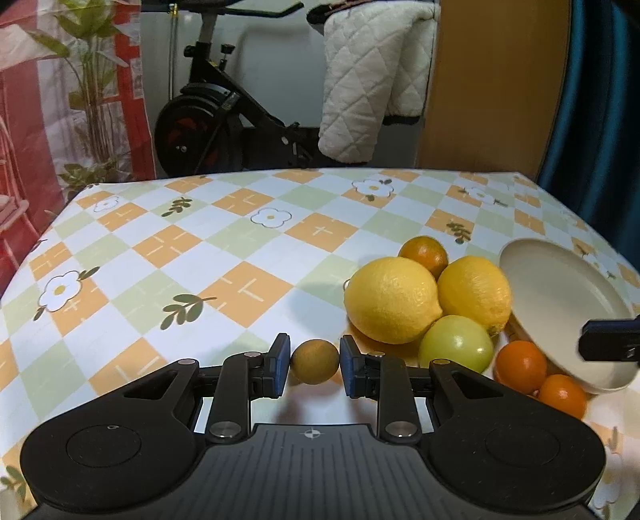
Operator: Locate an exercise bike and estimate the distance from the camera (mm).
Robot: (207,120), 1005 mm
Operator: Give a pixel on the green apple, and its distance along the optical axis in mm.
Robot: (455,344), 154 mm
